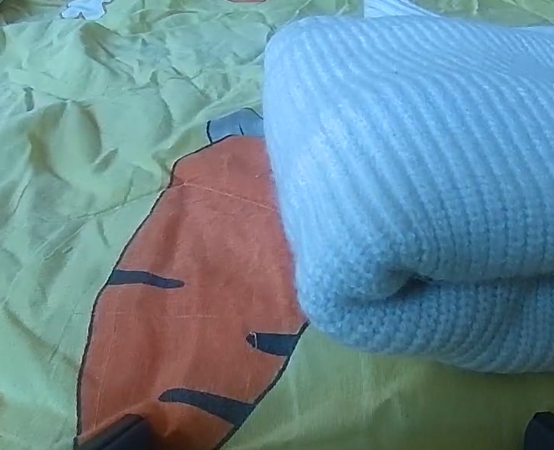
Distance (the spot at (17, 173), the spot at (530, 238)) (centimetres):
23
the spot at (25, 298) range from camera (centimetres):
19
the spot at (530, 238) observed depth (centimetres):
12
